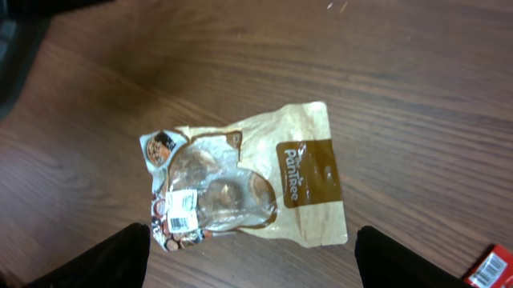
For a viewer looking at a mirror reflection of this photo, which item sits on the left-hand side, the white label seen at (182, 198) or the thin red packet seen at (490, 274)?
The thin red packet
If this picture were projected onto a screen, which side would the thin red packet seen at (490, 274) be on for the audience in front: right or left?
Right
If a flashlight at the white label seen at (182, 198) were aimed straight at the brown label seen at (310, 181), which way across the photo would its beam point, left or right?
Right
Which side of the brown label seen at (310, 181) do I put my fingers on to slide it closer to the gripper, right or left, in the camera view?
Right
